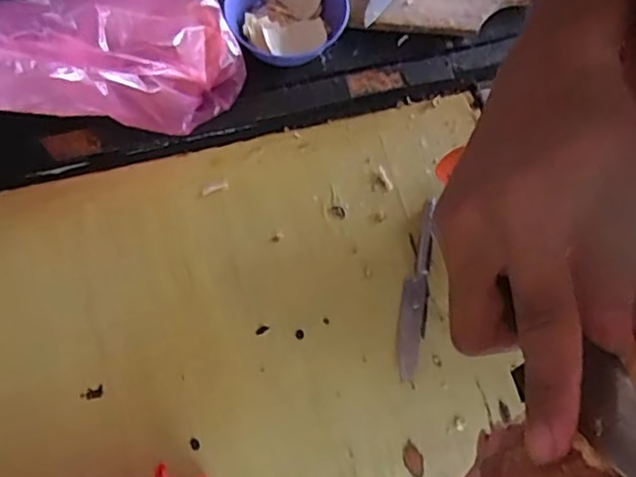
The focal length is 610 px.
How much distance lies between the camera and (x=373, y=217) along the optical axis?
2.371 feet

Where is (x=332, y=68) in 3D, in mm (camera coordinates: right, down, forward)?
(16, -209, 790)

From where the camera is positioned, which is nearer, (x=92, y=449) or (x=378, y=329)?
(x=92, y=449)

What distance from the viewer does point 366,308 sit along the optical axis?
68.1cm

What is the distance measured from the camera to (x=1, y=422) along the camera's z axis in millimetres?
594

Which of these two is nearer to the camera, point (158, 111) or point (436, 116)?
point (158, 111)

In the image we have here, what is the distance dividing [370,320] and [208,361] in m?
0.183

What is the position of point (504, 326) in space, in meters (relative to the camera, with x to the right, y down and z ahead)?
(0.077, 0.037, 0.256)

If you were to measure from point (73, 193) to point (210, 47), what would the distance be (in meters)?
0.231

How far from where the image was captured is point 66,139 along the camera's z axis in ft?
2.328

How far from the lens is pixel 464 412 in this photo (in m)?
0.628

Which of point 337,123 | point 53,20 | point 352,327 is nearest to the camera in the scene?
point 53,20

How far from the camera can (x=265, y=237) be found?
0.704 metres

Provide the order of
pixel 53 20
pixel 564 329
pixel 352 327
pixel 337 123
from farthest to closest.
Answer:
pixel 337 123
pixel 352 327
pixel 53 20
pixel 564 329

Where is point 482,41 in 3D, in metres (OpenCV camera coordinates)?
(0.207, -0.247, 0.822)

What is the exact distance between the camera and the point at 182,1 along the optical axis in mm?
678

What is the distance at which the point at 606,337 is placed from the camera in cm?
22.9

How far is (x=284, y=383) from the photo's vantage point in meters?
0.635

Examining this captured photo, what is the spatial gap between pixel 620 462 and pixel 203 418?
0.479 meters

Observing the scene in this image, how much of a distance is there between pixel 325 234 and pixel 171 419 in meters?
0.267

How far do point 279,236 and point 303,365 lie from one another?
0.152m

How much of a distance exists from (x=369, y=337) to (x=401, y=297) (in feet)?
0.198
